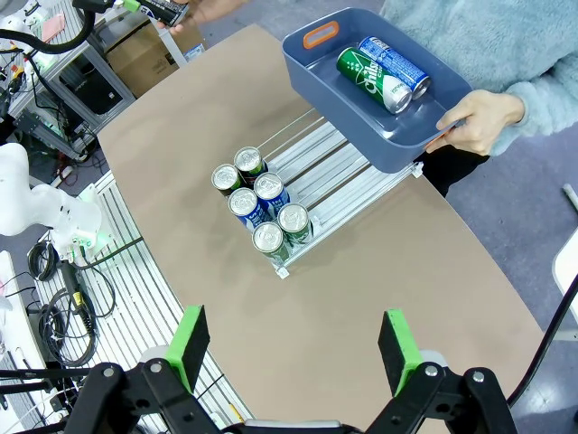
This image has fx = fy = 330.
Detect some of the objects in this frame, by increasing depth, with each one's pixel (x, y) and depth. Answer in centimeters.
1. green soda can: [392, 93]; 46.0 cm
2. blue soda can: [383, 54]; 48.1 cm
3. green soda can: [269, 239]; 54.0 cm
4. green soda can: [293, 219]; 54.3 cm
5. blue soda can: [244, 202]; 56.0 cm
6. blue soda can: [268, 187]; 56.3 cm
7. green soda can: [226, 178]; 59.9 cm
8. green soda can: [248, 160]; 60.1 cm
9. white metal rack: [322, 172]; 70.3 cm
10. cardboard box: [142, 61]; 171.6 cm

